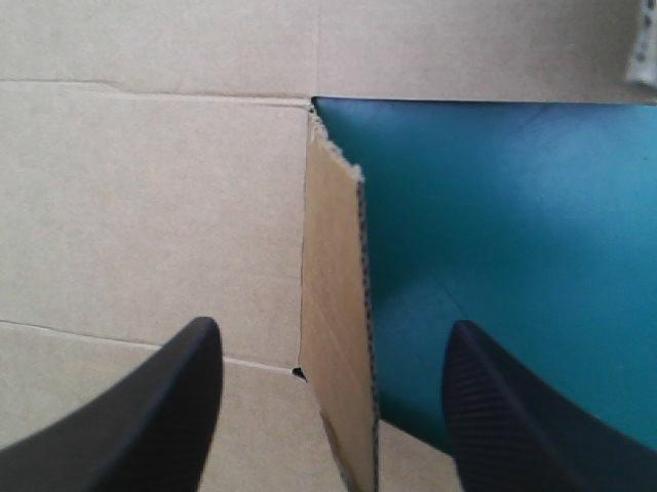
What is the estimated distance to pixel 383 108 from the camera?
0.558 feet

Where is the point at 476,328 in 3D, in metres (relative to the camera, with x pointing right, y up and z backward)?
(0.034, -0.024, -0.115)

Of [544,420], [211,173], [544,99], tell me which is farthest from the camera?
[211,173]

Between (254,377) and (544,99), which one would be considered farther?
(254,377)

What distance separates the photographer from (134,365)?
218 mm

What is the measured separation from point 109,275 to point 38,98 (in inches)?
2.99

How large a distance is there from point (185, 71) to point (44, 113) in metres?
0.065

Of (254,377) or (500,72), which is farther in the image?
(254,377)

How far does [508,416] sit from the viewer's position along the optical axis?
8.4 cm

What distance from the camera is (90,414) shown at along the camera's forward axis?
0.078 meters

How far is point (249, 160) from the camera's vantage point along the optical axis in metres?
0.187

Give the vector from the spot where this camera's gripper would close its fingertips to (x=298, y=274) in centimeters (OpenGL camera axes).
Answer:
(-1.2, 1.3, -6.8)

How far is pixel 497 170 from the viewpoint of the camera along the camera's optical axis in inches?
6.54

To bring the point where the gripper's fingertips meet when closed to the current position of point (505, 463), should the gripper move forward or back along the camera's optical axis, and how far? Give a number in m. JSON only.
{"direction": "back", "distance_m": 0.037}

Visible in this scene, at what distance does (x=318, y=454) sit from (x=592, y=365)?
0.352ft

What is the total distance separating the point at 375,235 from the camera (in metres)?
0.180

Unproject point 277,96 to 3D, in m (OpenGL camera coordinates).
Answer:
(-0.017, 0.044, -0.179)

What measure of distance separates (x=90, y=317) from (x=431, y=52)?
0.174 m

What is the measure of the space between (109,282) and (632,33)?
0.207m

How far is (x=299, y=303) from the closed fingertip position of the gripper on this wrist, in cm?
7.1

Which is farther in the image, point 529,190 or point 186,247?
point 186,247

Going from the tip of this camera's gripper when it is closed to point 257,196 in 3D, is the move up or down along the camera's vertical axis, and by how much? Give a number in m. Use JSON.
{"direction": "up", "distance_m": 0.042}

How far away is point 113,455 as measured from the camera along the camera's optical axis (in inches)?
2.60

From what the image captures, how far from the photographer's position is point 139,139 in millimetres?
196

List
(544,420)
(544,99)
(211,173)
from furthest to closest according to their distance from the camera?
1. (211,173)
2. (544,99)
3. (544,420)

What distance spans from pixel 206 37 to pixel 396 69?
6.9 cm

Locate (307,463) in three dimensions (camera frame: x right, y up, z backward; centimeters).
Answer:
(-0.8, -9.7, -20.5)
